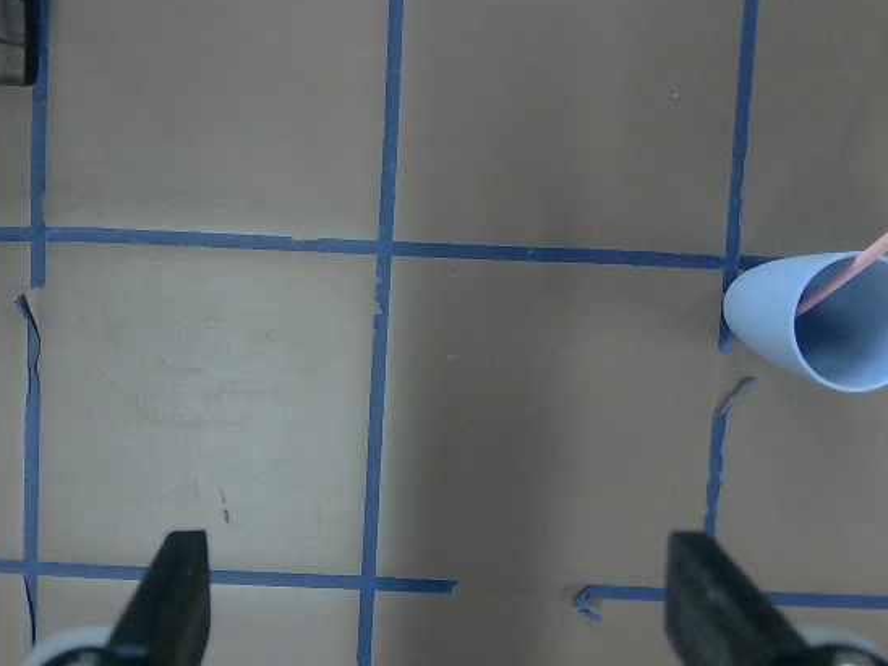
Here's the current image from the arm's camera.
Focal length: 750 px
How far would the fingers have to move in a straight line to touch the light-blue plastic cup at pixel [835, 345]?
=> 17 inches
